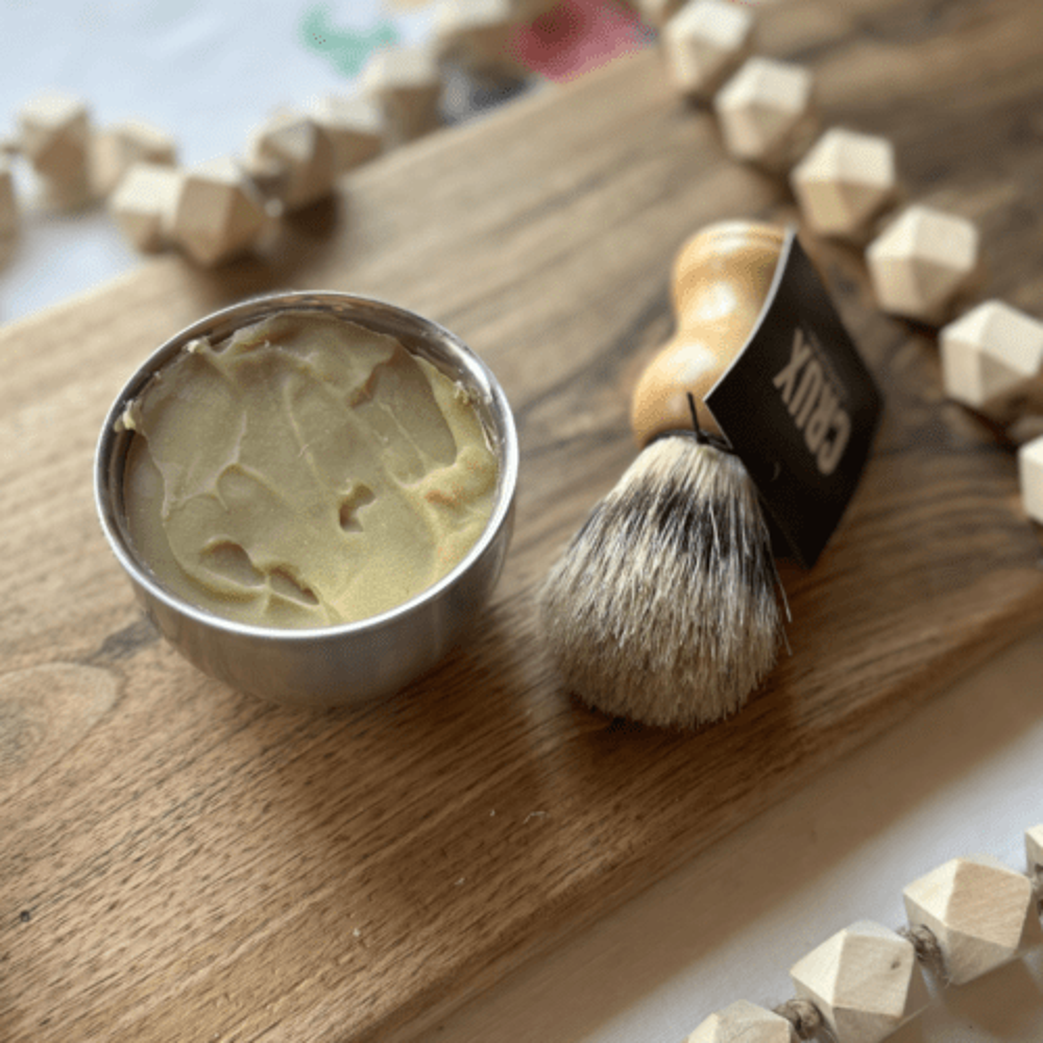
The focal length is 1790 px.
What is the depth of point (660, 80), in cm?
46.1
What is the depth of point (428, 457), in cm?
34.7
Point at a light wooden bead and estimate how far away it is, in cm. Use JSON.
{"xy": [923, 263], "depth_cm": 41.2}
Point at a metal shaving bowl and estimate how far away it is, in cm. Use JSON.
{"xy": [349, 643], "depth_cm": 32.0}
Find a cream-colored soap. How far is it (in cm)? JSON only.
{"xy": [305, 472], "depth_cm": 34.3}
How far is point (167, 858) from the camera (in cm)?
34.3
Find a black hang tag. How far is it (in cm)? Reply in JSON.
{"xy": [797, 405], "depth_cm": 36.3}
